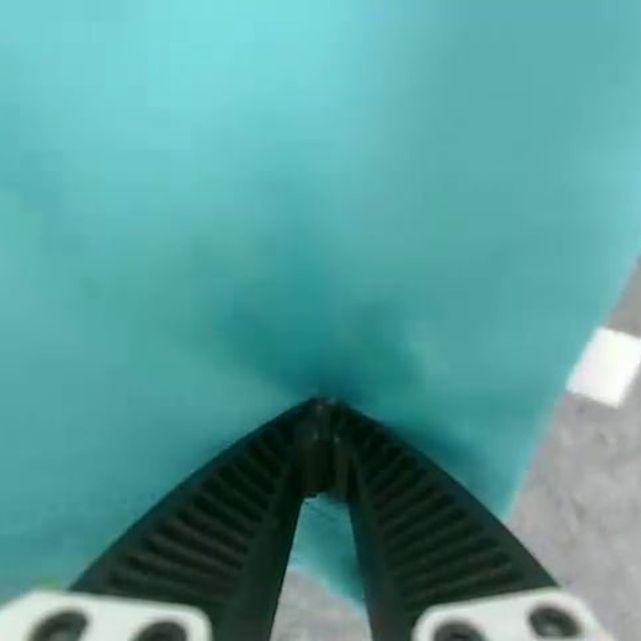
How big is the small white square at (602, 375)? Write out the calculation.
Real size ≈ 2.0 cm
Edges: (590, 399), (626, 334)
Size in the image = √((626 − 590)² + (399 − 334)²) = 74 px
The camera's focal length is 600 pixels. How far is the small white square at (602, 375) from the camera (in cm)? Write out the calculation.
Depth = focal length × real size / size in the image = 600 × 2.0 / 74 = 16.2 cm
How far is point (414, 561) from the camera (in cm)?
8.8
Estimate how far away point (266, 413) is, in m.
0.14
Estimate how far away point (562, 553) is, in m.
0.17
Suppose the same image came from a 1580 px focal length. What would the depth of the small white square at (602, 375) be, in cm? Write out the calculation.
Depth = focal length × real size / size in the image = 1580 × 2.0 / 74 = 42.7 cm
